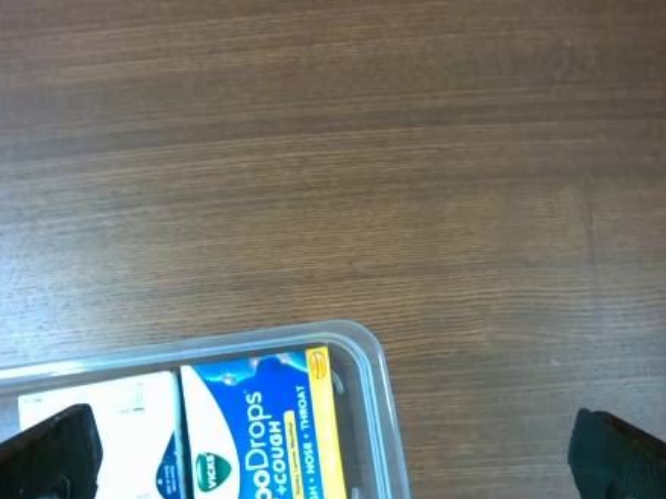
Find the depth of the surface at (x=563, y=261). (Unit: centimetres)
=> 31.6
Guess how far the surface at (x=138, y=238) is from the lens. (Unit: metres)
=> 0.321
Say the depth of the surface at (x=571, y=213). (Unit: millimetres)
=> 322
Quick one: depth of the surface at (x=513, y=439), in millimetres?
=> 294
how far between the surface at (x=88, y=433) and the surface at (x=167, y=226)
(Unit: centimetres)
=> 24.4
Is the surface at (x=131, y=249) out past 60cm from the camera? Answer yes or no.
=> no
